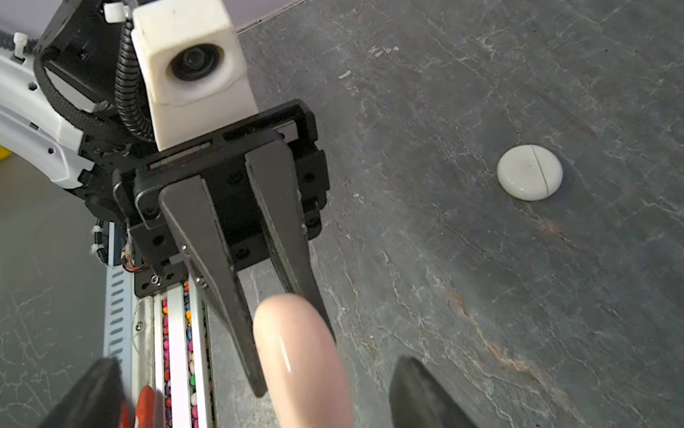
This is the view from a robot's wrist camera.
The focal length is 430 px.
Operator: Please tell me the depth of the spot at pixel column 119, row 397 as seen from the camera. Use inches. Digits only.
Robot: 3.8
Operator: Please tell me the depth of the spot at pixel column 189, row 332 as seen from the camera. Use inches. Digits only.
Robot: 18.7
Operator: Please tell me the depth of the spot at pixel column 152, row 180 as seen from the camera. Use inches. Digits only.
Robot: 7.0
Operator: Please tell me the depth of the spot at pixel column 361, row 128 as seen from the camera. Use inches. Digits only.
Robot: 20.1
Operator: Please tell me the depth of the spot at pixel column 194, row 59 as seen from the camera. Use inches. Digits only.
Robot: 5.4
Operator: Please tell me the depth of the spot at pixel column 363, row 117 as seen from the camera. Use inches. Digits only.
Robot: 20.3
